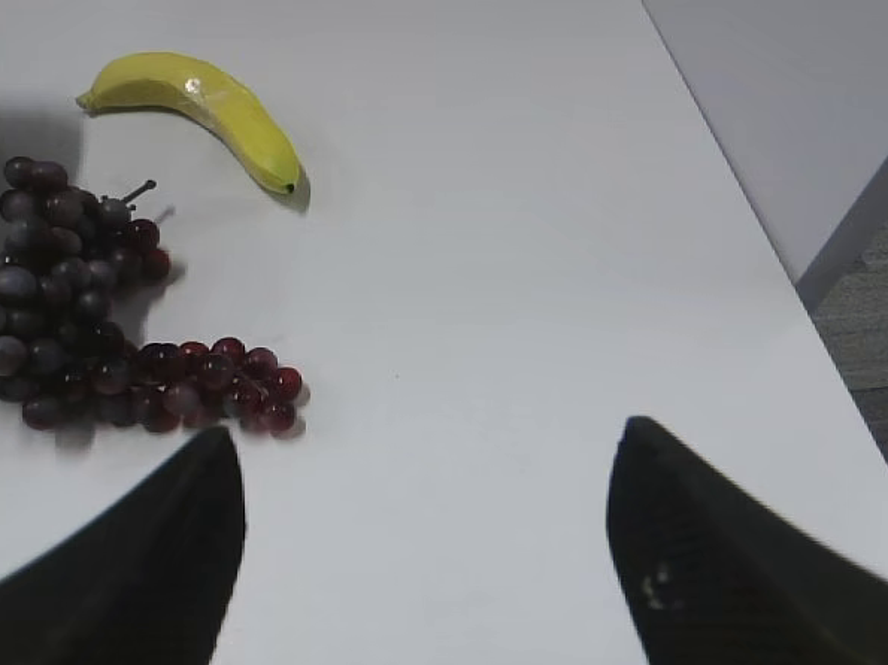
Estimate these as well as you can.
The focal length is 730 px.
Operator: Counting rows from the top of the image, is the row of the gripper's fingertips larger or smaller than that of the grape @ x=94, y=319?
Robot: larger
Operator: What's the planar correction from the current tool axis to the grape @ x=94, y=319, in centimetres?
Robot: left by 16.0 cm and down by 7.1 cm
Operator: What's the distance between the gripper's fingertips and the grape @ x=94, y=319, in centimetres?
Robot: 29.2 cm
